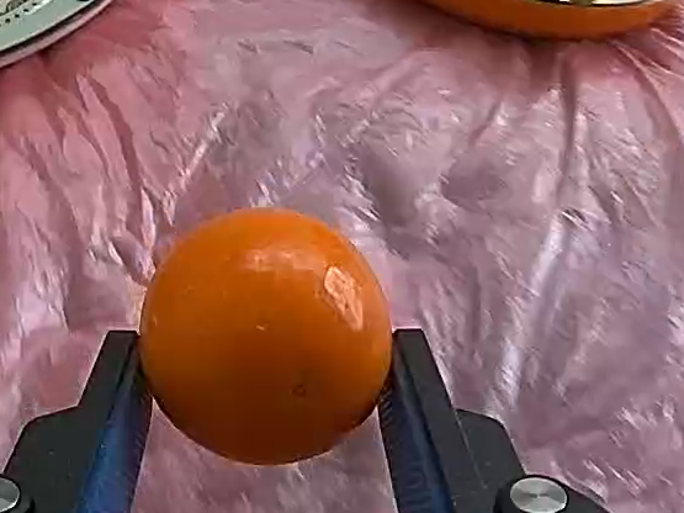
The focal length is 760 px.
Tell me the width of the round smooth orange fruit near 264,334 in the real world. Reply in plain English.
4 centimetres, roughly.
